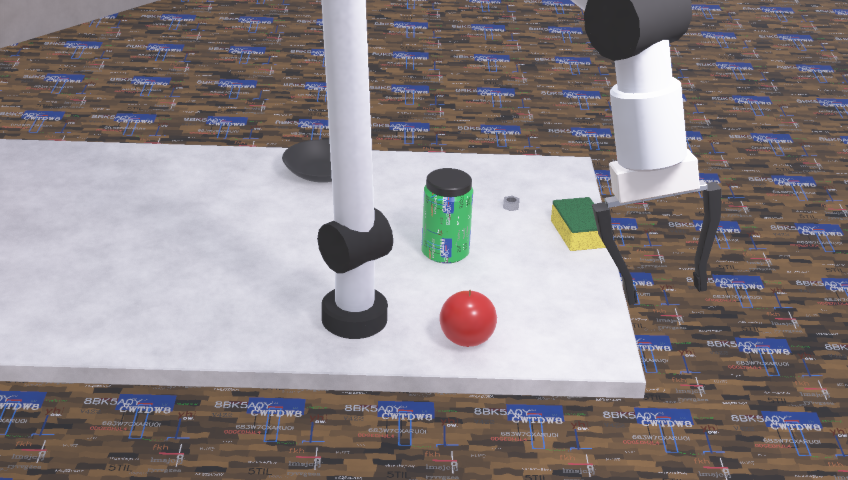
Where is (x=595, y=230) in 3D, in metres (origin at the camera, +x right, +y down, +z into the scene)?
(0.266, -0.015, 2.048)

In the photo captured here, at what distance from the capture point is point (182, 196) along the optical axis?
216.5cm

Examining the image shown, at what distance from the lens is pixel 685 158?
1.32 meters

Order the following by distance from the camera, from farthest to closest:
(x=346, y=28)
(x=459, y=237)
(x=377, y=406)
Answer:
(x=377, y=406) → (x=459, y=237) → (x=346, y=28)

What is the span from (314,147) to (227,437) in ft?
2.86

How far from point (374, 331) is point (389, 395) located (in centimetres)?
121.8

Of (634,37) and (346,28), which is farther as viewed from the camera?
(346,28)

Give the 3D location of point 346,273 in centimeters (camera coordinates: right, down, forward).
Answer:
(-10.6, 4.6, 180.1)

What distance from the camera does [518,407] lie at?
301.2 cm

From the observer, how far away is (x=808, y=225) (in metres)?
3.79

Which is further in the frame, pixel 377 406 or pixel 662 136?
pixel 377 406

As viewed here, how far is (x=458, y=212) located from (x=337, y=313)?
10.36 inches

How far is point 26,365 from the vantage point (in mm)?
1758

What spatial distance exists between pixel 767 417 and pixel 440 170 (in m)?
1.37

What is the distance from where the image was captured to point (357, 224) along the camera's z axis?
1.76 meters

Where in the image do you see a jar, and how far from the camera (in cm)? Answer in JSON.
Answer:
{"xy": [447, 215], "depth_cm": 196.5}

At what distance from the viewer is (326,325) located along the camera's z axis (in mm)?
1842

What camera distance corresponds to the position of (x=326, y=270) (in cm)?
198.6
